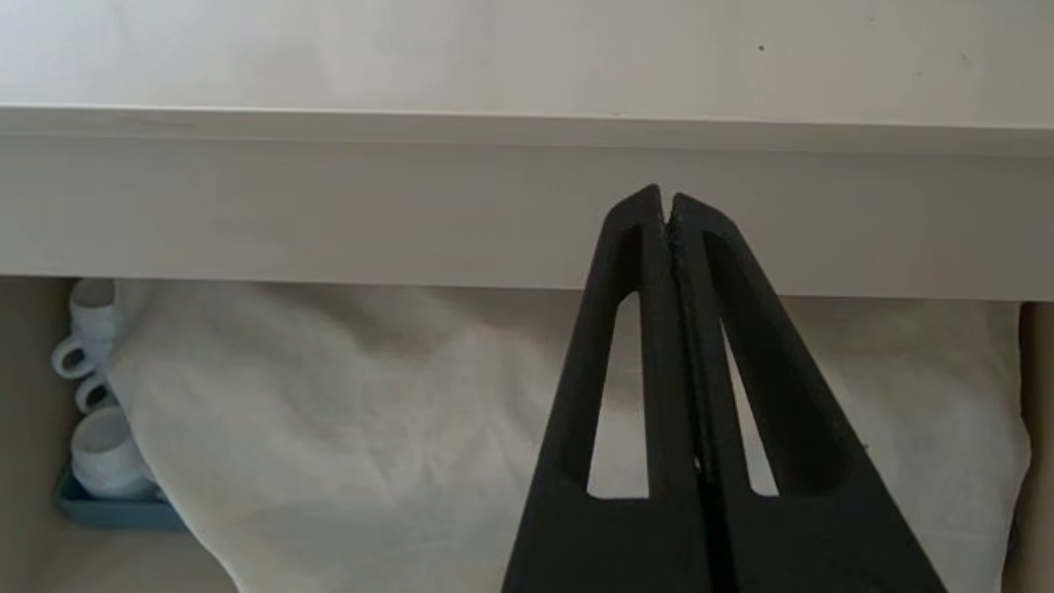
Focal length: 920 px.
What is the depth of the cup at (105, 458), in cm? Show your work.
Actual size ≈ 7.3 cm
Edge pixels: (86, 416), (123, 498)
Apparent size = sqrt((123 - 86)^2 + (498 - 416)^2) = 90 px
Depth = focal length * actual size / apparent size = 920 * 7.3 / 90 = 74.6 cm
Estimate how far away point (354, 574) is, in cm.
71.4
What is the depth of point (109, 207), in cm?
40.6
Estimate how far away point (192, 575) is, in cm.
74.0
